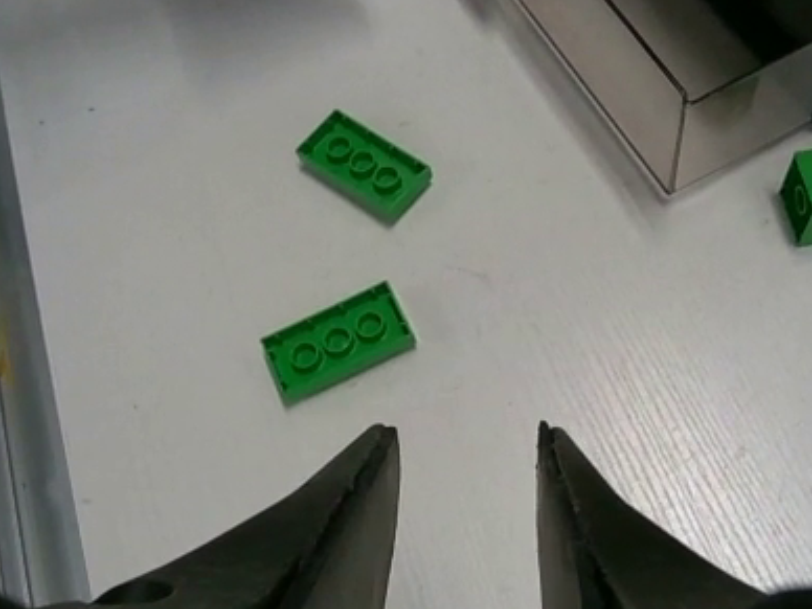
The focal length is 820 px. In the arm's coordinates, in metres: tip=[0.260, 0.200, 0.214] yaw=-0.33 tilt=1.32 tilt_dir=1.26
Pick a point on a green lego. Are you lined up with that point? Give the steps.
Green lego: at (348, 337)
Where the gripper would land if lowered vertically: (517, 602)
Gap right in the picture ≈ -0.077 m
Gap up in the picture ≈ 0.113 m
Picture right, in the arm's axes = (cos(yaw), sin(yaw)) = (cos(-0.33), sin(-0.33)) = (0.946, -0.324)
Picture up, in the arm's axes = (-sin(yaw), cos(yaw)) = (0.324, 0.946)
Move = gap right * picture right + gap up * picture up = -0.077 * (0.946, -0.324) + 0.113 * (0.324, 0.946) = (-0.036, 0.132) m
Goal = tip + move = (0.260, 0.200) + (-0.036, 0.132) = (0.224, 0.332) m
Distance to move = sqrt((-0.036)^2 + 0.132^2) = 0.137 m
Lined up (within 0.02 m)? 0.137 >= 0.02, so no
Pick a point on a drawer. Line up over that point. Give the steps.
Drawer: at (693, 17)
Where the gripper would land if lowered vertically: (517, 602)
Gap right in the picture ≈ 0.094 m
Gap up in the picture ≈ 0.299 m
Picture right, in the arm's axes = (cos(yaw), sin(yaw)) = (cos(-0.33), sin(-0.33)) = (0.946, -0.324)
Picture up, in the arm's axes = (-sin(yaw), cos(yaw)) = (0.324, 0.946)
Move = gap right * picture right + gap up * picture up = 0.094 * (0.946, -0.324) + 0.299 * (0.324, 0.946) = (0.186, 0.252) m
Goal = tip + move = (0.260, 0.200) + (0.186, 0.252) = (0.446, 0.452) m
Distance to move = sqrt(0.186^2 + 0.252^2) = 0.313 m
Lined up already (within 0.02 m)? 0.313 >= 0.02, so no
